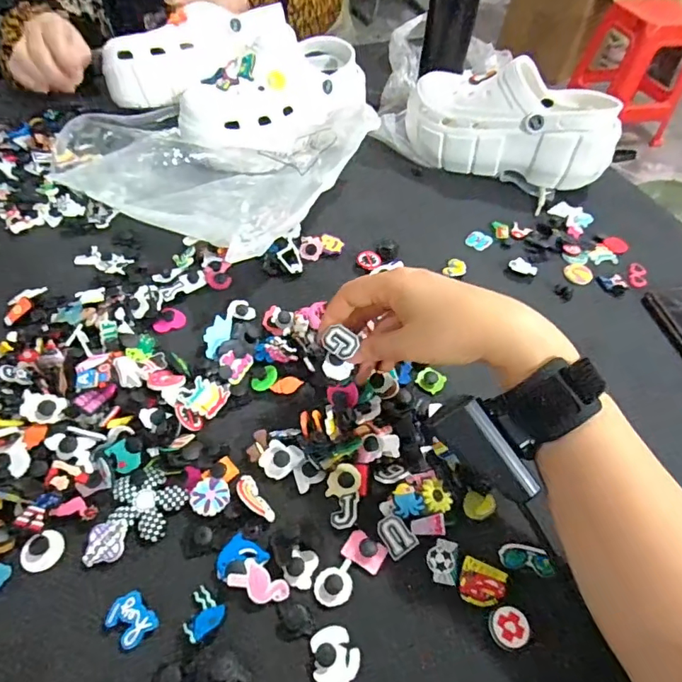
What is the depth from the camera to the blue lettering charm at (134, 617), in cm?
28.1
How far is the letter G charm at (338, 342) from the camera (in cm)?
33.7
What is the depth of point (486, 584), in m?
0.297
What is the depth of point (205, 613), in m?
0.283
